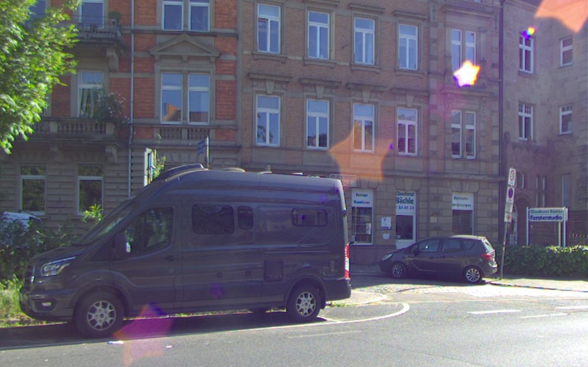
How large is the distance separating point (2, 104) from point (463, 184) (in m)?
22.1

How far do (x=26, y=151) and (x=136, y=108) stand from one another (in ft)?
15.9

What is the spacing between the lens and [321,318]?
1083 cm

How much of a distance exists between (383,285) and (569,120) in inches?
713

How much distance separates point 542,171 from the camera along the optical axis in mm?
30094

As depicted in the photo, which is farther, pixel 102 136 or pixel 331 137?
pixel 331 137

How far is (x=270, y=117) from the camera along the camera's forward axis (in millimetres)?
27337

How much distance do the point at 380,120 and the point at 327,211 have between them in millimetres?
16558

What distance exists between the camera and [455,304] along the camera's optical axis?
13.5 meters

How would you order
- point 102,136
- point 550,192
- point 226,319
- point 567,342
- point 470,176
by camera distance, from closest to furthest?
point 567,342, point 226,319, point 102,136, point 470,176, point 550,192

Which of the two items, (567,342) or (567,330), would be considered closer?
(567,342)

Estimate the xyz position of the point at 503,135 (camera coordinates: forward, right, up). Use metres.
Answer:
(28.65, 10.66, 2.32)

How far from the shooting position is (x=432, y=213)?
26.7 meters

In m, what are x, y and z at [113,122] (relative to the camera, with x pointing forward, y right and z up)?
(22.45, -7.33, 2.36)

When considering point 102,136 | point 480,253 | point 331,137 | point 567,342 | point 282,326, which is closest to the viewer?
point 567,342

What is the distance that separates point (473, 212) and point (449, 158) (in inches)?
114

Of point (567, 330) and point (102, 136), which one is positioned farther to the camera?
point (102, 136)

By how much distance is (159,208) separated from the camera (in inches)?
349

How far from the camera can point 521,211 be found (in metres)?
29.4

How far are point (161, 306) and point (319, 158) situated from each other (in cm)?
1709

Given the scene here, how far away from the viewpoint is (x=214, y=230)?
381 inches

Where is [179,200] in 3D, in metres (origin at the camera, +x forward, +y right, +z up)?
(9.06, -1.90, -0.27)

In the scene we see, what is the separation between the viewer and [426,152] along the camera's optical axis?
26968 millimetres
